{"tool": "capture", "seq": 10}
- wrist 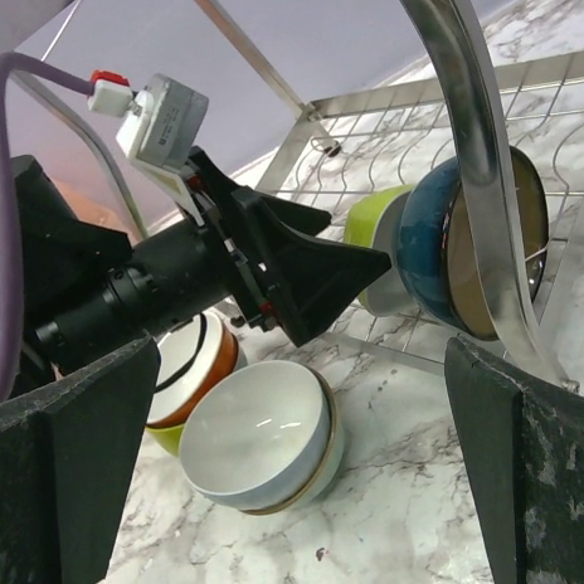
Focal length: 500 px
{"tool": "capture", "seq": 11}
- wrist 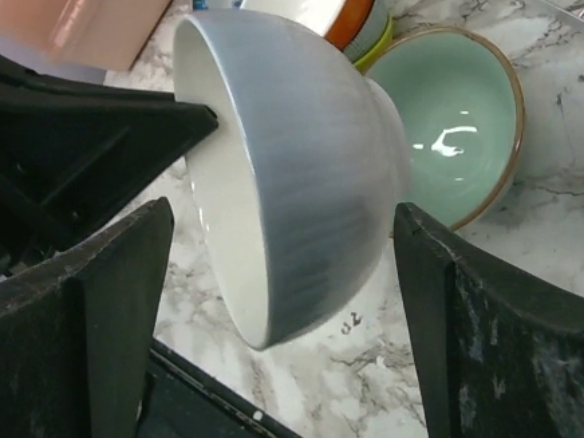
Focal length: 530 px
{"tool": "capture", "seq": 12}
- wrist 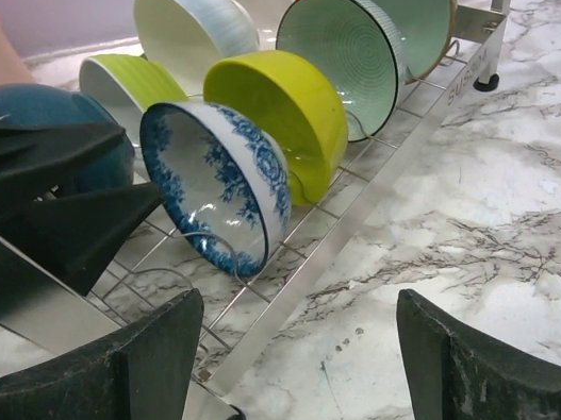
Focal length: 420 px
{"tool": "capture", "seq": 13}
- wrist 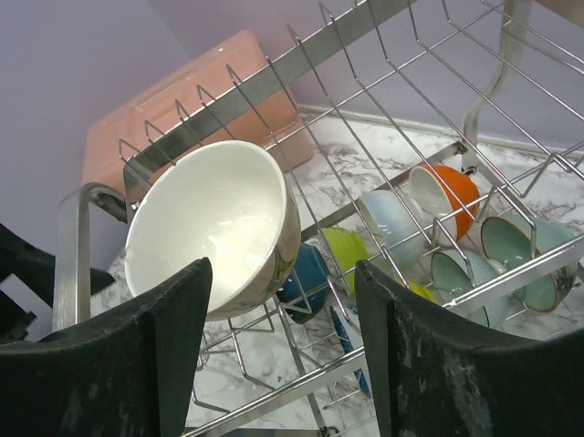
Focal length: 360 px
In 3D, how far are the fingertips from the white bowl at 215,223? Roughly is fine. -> approx 129 millimeters
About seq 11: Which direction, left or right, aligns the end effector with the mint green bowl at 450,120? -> Easy: right.
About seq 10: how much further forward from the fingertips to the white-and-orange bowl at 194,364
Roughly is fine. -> That'd be 146 millimeters.
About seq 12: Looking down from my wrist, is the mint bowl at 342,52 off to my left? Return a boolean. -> False
